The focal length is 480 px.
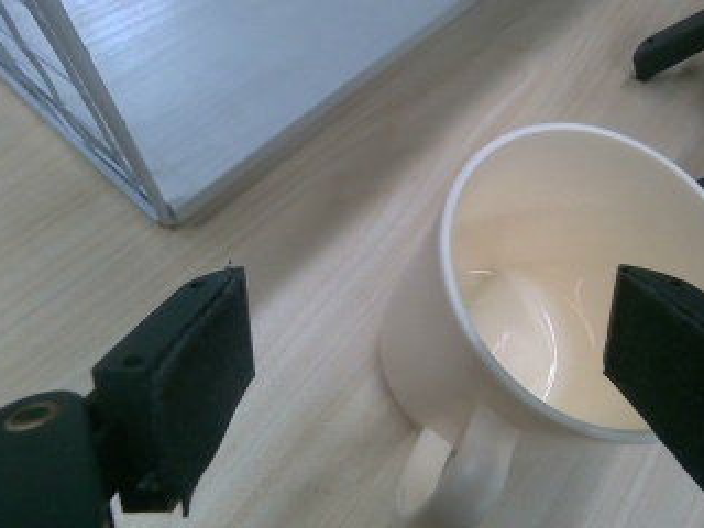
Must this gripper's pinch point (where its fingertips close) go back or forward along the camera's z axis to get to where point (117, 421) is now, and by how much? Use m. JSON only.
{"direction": "back", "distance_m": 0.046}

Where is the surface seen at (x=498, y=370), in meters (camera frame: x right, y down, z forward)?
(0.032, 0.023, 0.101)

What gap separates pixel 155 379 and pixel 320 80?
0.612 ft

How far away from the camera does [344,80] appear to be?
225 millimetres

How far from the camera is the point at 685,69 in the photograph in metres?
0.274

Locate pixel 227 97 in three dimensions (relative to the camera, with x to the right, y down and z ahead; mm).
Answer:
(-54, -73, 213)

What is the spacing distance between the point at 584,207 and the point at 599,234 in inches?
0.47

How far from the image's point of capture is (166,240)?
0.647 ft

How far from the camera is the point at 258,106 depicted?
21.2 centimetres

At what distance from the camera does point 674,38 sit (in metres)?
0.244

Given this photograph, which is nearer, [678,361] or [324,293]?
[678,361]

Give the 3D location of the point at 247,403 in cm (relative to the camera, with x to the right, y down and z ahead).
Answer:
(-3.8, 5.1, 17.6)

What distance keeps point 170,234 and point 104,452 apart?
14.3 cm

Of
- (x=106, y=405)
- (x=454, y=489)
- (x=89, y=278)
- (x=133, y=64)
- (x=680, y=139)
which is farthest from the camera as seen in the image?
(x=680, y=139)

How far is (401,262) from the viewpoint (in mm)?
204

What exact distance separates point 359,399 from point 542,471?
75 mm

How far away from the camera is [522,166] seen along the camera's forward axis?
14.0cm

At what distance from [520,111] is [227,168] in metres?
0.153

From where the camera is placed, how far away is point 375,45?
0.776 feet

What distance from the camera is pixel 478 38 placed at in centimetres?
26.3

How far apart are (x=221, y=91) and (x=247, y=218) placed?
0.060 meters

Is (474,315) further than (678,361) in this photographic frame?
Yes

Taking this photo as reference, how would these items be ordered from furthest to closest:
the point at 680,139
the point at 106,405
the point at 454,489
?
the point at 680,139
the point at 454,489
the point at 106,405

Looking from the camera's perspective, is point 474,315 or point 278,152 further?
point 278,152

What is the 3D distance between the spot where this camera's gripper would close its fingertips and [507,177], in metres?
0.055

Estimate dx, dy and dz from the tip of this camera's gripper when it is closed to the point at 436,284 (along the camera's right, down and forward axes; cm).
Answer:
(0.3, -0.3, 0.0)

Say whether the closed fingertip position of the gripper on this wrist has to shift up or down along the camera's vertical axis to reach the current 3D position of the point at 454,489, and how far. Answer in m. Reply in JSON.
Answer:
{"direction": "down", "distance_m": 0.044}
